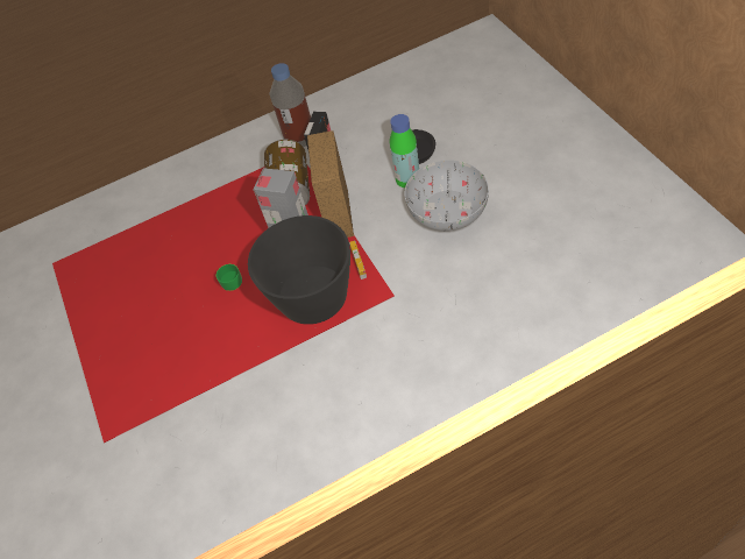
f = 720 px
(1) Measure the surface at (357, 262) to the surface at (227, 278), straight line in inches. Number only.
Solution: 8.6
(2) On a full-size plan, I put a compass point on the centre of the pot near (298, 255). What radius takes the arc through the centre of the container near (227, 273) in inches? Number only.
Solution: 5.6
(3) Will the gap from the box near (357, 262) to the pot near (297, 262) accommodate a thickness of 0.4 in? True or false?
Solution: true
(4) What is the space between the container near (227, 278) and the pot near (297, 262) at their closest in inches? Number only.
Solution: 2.4
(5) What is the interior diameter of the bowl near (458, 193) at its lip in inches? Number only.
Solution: 5.2
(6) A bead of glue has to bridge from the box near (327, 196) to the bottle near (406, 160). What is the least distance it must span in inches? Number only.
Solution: 3.3
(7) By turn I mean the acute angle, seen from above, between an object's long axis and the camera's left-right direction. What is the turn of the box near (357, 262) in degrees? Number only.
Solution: 75
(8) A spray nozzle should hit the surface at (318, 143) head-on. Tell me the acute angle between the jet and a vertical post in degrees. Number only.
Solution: 0
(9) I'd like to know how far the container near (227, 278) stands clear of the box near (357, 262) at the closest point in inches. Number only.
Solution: 7.2
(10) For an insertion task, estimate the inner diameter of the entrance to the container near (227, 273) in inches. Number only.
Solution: 1.4
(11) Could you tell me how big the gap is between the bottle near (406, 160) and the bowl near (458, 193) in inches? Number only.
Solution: 0.6
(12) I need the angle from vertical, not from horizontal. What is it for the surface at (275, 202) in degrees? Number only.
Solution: 0
